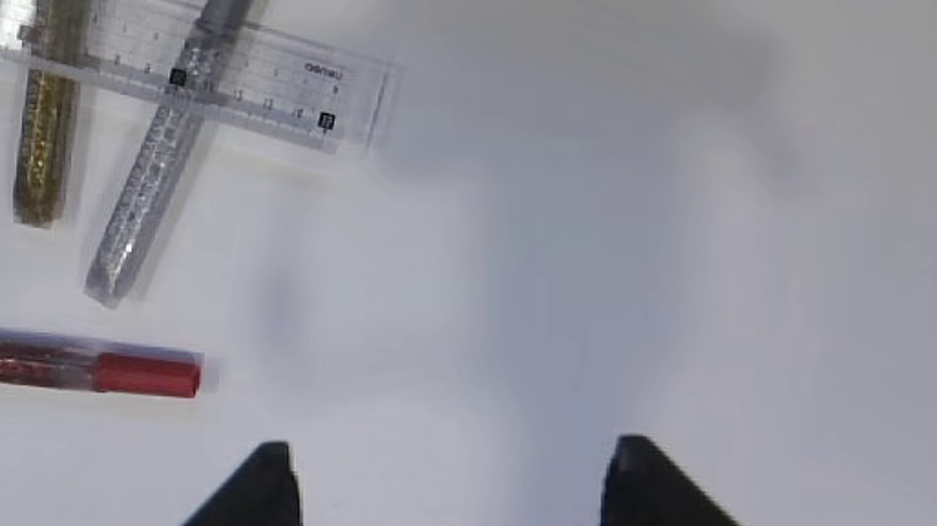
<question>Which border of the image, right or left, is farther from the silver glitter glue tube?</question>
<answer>Right.</answer>
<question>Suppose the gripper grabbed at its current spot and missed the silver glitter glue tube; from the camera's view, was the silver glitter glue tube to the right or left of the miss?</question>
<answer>Left.</answer>
